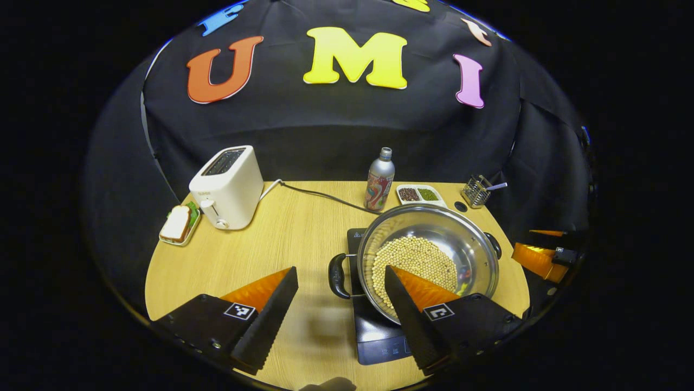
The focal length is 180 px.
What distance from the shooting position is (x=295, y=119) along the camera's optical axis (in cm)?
47.0

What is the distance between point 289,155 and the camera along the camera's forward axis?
54.3 cm

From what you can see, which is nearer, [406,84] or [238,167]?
[238,167]

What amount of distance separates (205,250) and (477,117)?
1.092 m

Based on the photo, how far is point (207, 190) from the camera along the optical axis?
10.33 inches

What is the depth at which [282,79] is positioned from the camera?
376mm

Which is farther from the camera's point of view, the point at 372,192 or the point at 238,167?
the point at 372,192

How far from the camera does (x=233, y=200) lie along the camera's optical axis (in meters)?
0.311

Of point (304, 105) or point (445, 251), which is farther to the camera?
point (304, 105)

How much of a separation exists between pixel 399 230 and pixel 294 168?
16.88 inches

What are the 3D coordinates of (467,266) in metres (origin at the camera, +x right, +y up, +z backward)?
(0.242, -0.154, -0.259)

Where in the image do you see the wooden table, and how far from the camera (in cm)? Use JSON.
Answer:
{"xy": [255, 255], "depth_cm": 32.0}

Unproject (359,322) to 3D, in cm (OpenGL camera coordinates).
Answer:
(2.0, -20.9, -19.6)

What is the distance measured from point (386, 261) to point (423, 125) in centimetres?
53.9

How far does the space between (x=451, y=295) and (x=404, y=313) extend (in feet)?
0.113

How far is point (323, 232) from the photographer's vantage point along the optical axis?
1.284ft

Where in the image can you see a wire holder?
[476, 190]

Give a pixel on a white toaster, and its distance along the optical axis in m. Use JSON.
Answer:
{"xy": [227, 187], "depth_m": 0.289}

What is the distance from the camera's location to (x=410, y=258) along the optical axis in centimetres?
29.2

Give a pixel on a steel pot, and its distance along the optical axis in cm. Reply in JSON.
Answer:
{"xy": [471, 255], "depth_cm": 26.3}

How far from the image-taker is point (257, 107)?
0.417 meters

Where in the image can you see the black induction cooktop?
[374, 339]

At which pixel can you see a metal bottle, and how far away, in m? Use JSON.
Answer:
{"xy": [378, 183], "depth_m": 0.399}
